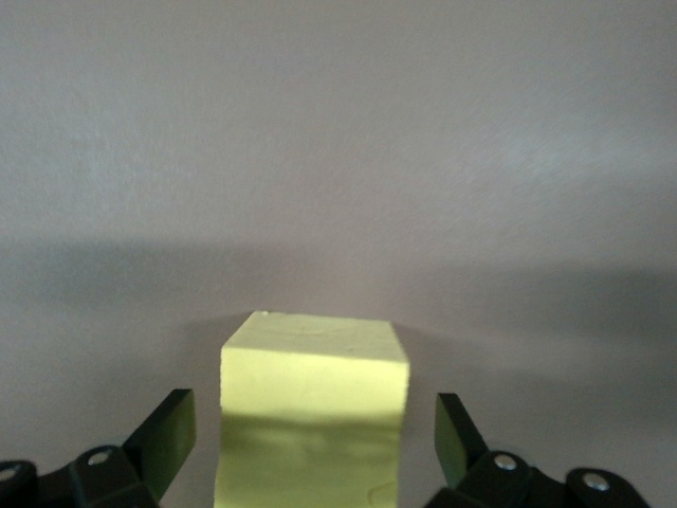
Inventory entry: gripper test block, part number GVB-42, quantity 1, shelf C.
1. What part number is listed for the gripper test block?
The part number listed is GVB-42.
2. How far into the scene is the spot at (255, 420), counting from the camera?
Seen from the camera, the spot at (255, 420) lies at a depth of 13.3 centimeters.
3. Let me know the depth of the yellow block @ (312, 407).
The yellow block @ (312, 407) has a depth from the camera of 13.2 centimeters.
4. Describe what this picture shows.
A pale yellow block sits on a plain grey surface between two black gripper fingers.
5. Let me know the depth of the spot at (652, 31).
The spot at (652, 31) is at a depth of 18.0 centimeters.
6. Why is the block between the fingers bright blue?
It's pale yellow, not blue.
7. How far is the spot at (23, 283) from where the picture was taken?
The spot at (23, 283) has a depth from the camera of 19.1 centimeters.
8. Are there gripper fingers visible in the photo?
Yes, there are gripper fingers visible.
